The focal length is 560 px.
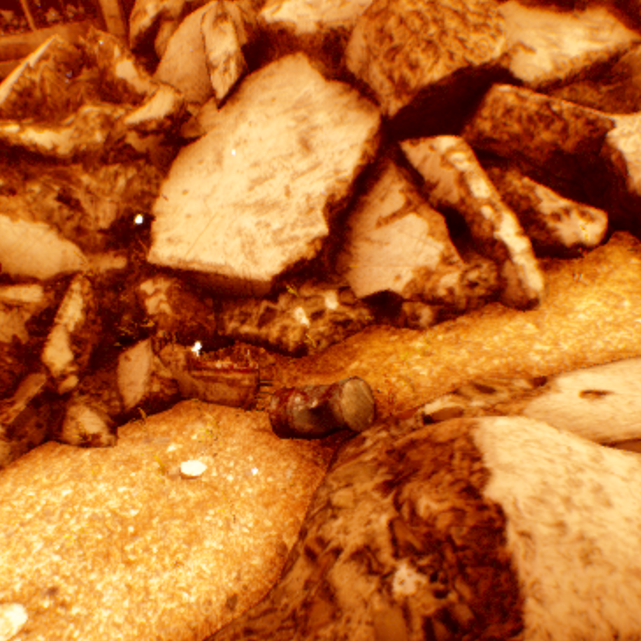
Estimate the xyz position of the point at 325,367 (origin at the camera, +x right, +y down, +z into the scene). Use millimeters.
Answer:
(26, 564, 6388)

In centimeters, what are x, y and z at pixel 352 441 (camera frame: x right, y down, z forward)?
(27, 114, 518)

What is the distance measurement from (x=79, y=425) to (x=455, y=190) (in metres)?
4.88

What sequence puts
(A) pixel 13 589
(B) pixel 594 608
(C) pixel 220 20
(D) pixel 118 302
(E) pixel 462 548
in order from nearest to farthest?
(B) pixel 594 608, (E) pixel 462 548, (A) pixel 13 589, (D) pixel 118 302, (C) pixel 220 20

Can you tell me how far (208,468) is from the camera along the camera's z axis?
18.0 ft

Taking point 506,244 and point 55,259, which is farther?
point 55,259

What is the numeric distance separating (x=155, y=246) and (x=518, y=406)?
470 cm

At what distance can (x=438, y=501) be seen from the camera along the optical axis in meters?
3.71

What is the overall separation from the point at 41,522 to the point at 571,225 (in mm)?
6106

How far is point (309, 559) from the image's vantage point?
408 cm

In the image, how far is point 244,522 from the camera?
497 centimetres

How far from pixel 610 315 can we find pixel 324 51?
18.0 feet

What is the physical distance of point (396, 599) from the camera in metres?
3.41

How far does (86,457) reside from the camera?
5.54 m

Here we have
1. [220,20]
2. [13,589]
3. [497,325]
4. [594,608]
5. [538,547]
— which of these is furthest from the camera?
[220,20]

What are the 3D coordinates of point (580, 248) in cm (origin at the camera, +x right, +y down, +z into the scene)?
(261, -68, 646)

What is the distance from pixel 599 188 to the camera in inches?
278

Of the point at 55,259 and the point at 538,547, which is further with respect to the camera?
the point at 55,259

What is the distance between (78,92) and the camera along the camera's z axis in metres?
8.75

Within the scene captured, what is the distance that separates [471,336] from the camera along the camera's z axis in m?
6.07

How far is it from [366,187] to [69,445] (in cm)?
471

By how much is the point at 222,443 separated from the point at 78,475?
1.53m

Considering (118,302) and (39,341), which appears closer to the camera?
(39,341)
